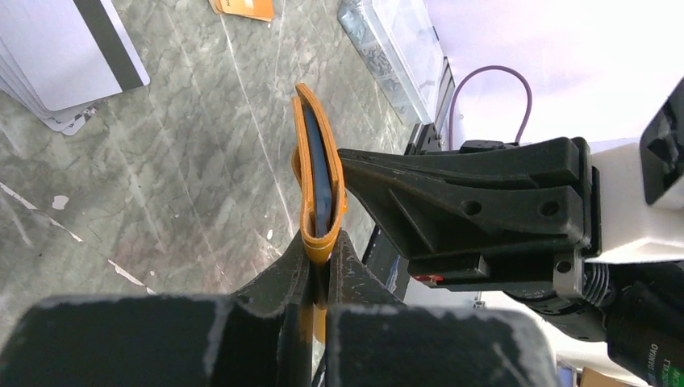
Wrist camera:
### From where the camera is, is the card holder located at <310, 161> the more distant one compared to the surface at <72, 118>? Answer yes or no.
no

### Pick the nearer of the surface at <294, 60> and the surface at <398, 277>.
the surface at <294, 60>

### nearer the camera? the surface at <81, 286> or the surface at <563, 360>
the surface at <81, 286>

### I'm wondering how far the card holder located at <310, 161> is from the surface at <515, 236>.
10.5 centimetres

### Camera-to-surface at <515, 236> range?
16.1 centimetres

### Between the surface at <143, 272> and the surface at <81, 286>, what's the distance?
3.0 centimetres

